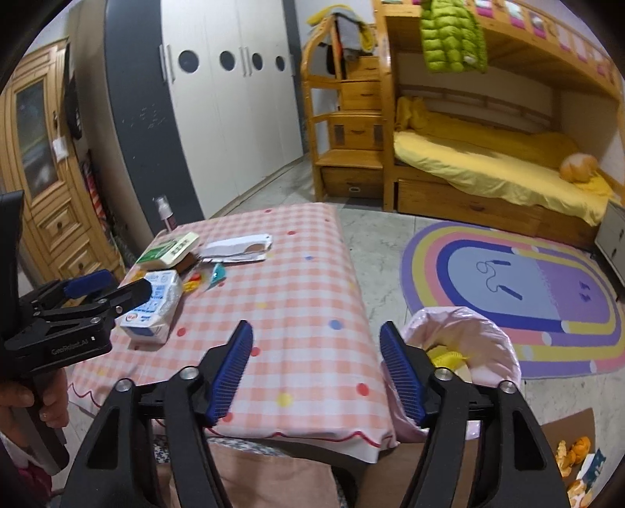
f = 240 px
camera to the point at 459,230 longer than camera to the point at 318,194?
=> no
Is the point at 205,124 less than 300 centimetres away from where the picture was taken?
=> yes
Based on this photo, what's the distance between the point at 459,230 and the point at 205,124?
=> about 162.0 centimetres
Which of these two is further from the camera: the point at 174,251, the point at 213,442?
=> the point at 174,251
Find the depth of the point at 191,100.
=> about 103.7 centimetres
Compute the depth of the point at 192,91 in camera coordinates.
=> about 102.0 centimetres
